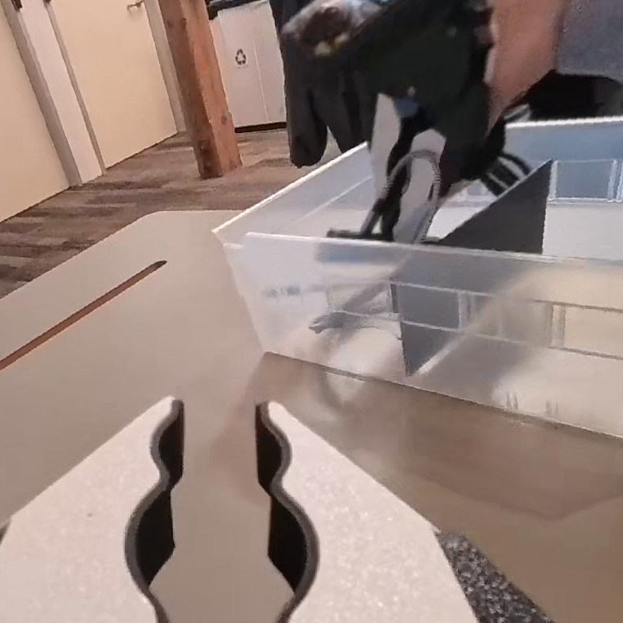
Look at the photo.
is pixel column 618, row 48 nearer to camera compared to pixel column 561, row 233
(Y/N)
Y.
What's the as-the-crow-flies distance from pixel column 618, row 48 to pixel column 155, row 87, in m? Number only.
5.364
Figure out whether pixel column 296, row 130 or pixel column 440, row 499 is nearer the camera.
pixel column 440, row 499
At what distance from the camera does pixel column 290, row 107 appear, in m? Number only.
2.288
Which object has the greater depth, pixel column 155, row 87 or pixel column 562, row 589?
pixel column 155, row 87
Judging from the image, how far is pixel column 440, row 499 from pixel column 290, row 107, in m? Number only.
2.083
